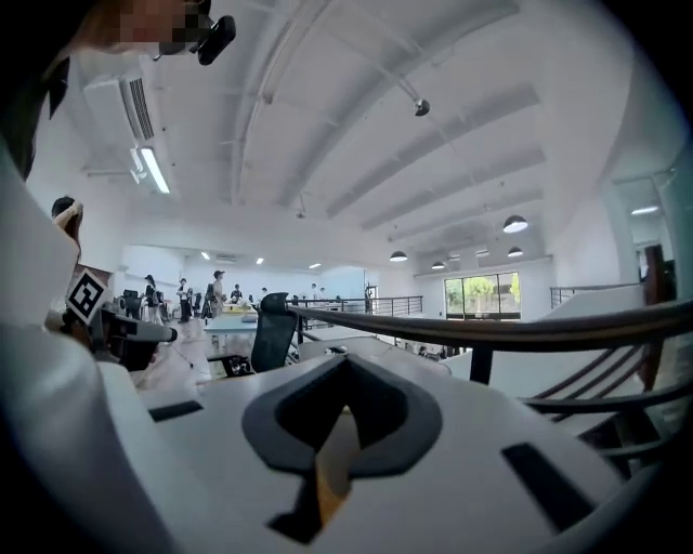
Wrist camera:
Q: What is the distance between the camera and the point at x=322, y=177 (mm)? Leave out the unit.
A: 3351
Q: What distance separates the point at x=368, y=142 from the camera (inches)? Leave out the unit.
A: 97
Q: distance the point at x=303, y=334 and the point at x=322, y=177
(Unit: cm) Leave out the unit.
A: 337
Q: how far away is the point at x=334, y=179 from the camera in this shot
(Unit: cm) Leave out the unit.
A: 344
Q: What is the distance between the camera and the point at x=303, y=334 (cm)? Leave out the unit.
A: 136
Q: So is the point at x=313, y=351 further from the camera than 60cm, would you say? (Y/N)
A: N
